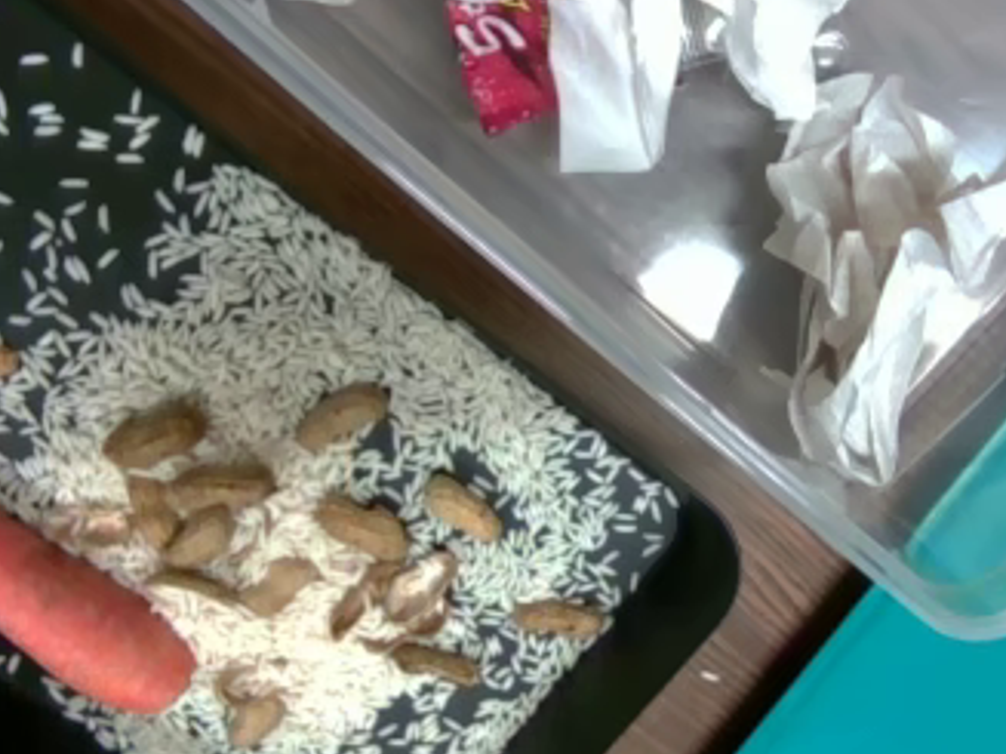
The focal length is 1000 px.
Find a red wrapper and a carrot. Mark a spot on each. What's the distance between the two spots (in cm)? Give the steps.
Red wrapper: pixel (499, 29), depth ≈ 22.4 cm
Carrot: pixel (75, 620), depth ≈ 26.9 cm
Difference in the image plane ≈ 18.5 cm
Depth difference = 26.9 - 22.4 = 4.5 cm
Straight-line distance = sqrt(difference in the image plane^2 + depth difference^2) = sqrt(18.5^2 + 4.5^2) = 19.0 cm
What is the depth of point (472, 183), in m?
0.264
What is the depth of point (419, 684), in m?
0.309
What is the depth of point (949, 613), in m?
0.211
